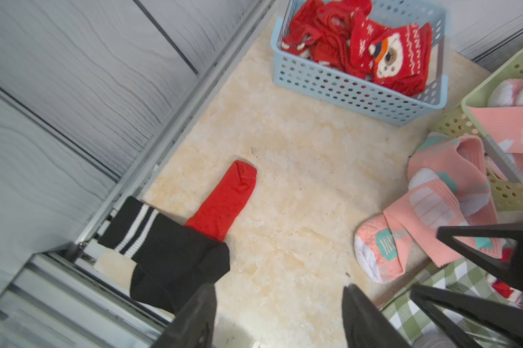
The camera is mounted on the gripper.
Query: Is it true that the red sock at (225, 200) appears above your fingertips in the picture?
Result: yes
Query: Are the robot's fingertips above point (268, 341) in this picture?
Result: yes
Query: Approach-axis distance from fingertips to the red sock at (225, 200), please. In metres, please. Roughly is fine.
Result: approximately 0.21 m
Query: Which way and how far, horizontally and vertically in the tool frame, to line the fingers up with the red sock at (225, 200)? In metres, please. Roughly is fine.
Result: 0.07 m left, then 0.10 m down
